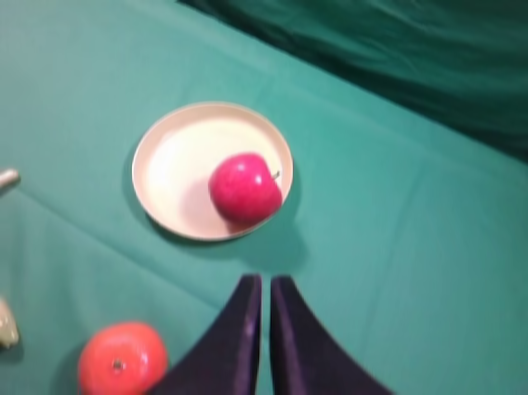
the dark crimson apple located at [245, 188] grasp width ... 2.7 in.
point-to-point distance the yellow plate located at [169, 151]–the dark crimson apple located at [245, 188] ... 5.5 in.
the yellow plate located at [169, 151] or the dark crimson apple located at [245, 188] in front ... The dark crimson apple.
